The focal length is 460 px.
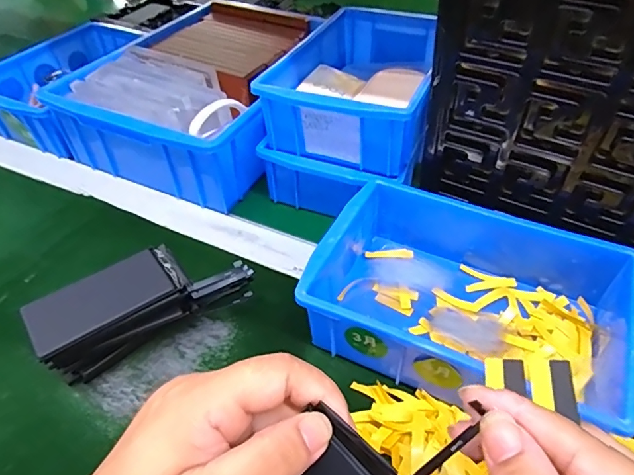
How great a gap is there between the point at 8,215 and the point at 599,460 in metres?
0.48

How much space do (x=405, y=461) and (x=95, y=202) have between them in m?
0.36

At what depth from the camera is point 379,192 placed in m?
0.36

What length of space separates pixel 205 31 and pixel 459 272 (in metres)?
0.42

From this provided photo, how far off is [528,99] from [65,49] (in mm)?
560

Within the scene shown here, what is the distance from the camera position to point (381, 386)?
0.30m

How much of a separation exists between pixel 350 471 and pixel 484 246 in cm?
23.2

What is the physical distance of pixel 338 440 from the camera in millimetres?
178

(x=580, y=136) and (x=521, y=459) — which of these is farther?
(x=580, y=136)

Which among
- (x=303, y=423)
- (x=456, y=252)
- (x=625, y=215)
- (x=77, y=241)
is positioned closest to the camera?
(x=303, y=423)

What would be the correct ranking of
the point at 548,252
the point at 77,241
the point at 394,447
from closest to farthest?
the point at 394,447 < the point at 548,252 < the point at 77,241

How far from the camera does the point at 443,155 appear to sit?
339mm

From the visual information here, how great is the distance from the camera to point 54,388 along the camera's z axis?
1.013 ft

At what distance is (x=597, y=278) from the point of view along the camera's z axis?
318mm

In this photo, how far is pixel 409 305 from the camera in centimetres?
34.1

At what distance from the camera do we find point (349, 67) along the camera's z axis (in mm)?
498

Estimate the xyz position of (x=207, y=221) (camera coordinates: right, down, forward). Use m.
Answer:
(-0.100, -0.014, 0.420)

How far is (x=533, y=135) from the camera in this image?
28.8 cm

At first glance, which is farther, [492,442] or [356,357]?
[356,357]

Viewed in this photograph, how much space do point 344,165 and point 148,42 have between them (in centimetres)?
30.5

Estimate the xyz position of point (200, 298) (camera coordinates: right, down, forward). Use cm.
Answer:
(-7.8, 4.1, 31.0)

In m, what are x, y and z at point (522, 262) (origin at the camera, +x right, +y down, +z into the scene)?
(0.157, 0.020, 0.346)
